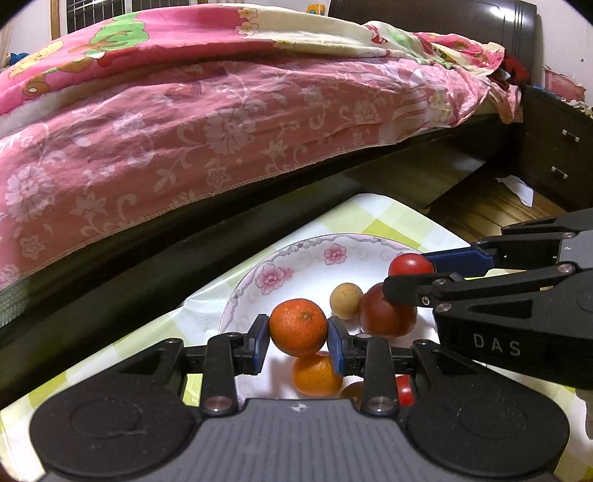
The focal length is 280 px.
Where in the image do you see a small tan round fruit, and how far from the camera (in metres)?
(345, 300), 0.192 metres

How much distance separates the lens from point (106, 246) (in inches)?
6.79

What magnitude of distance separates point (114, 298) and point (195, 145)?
13.4 centimetres

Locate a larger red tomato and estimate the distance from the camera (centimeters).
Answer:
[386, 315], 16.7 centimeters

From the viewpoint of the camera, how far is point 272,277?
212 mm

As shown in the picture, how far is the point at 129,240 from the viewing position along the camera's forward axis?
18.3 cm

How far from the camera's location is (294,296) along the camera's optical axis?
21.6 centimetres

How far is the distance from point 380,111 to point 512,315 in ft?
0.94

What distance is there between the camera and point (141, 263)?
18.6 centimetres

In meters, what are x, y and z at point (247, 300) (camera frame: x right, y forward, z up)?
(-0.036, 0.194, -0.031)

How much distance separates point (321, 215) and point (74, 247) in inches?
9.17

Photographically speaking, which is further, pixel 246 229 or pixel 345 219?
pixel 345 219

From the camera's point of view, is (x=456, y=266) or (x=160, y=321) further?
(x=160, y=321)

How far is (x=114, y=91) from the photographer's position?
0.15m

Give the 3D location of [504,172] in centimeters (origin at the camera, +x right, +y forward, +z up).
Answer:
(100.2, 101.8, 40.8)

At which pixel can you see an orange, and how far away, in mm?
[297, 326], 136 mm

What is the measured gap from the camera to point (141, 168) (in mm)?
162

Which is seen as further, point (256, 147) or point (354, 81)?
point (354, 81)

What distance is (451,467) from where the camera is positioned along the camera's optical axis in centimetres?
3.5

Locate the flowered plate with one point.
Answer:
(297, 256)

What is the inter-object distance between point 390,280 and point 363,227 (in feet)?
0.44
